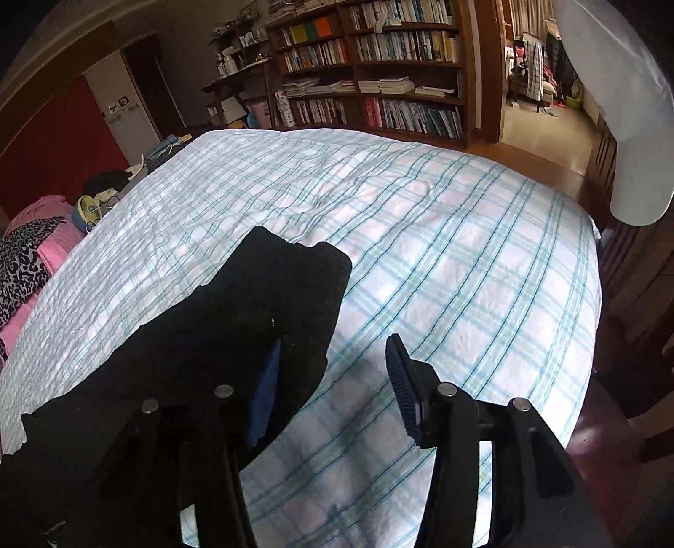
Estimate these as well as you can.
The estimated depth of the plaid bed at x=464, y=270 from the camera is 0.154 m.
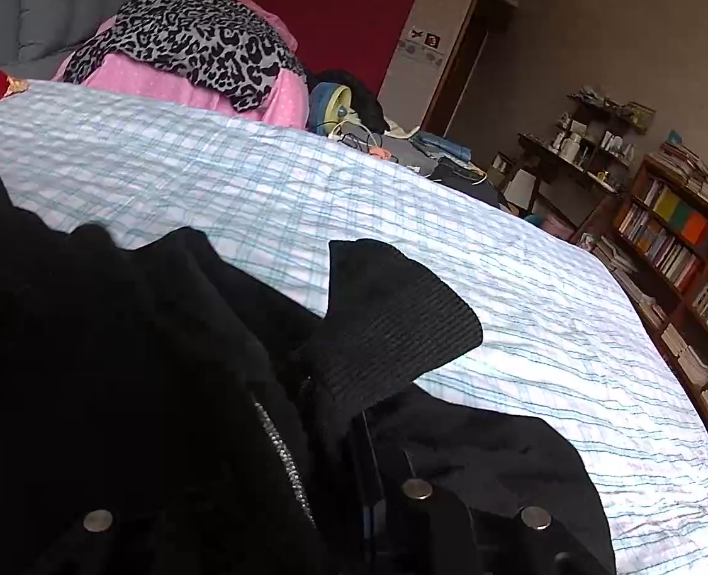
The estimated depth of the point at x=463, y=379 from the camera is 0.297 m.
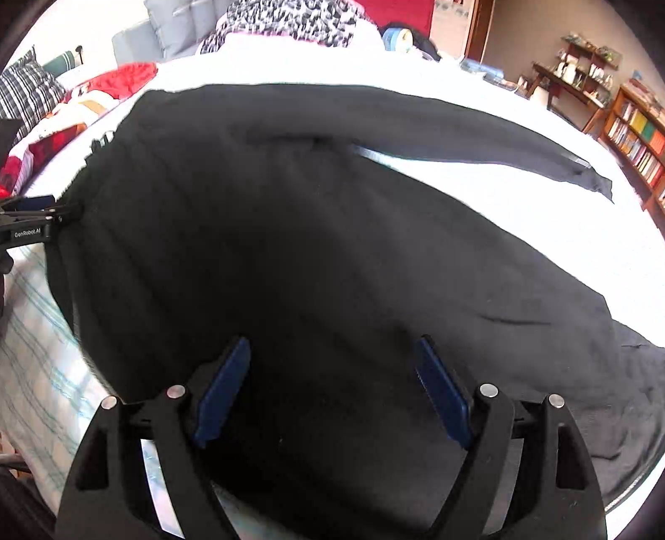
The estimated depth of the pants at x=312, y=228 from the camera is 0.159 m.
